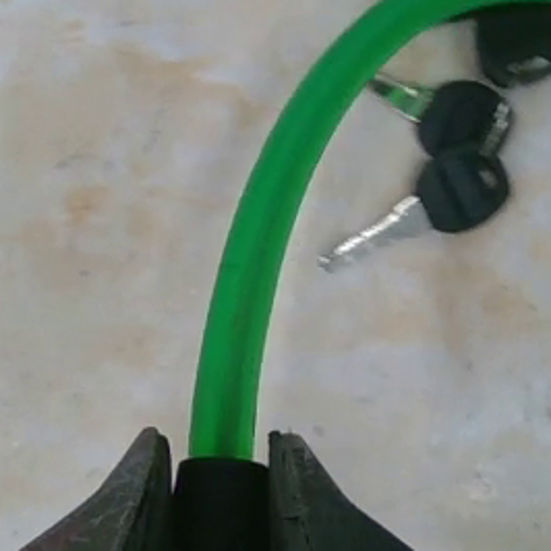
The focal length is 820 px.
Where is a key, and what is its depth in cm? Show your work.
Location: (460, 189)
Endpoints: (319, 259), (503, 167)
Size in the image = √((503 − 319)² + (259 − 167)²) = 206 px
Real size ≈ 6.3 cm
Depth = focal length × real size ÷ size in the image = 820 × 6.3 ÷ 206 = 25.1 cm
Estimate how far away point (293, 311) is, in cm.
25.7
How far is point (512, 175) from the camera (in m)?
0.257
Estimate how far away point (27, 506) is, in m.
0.257
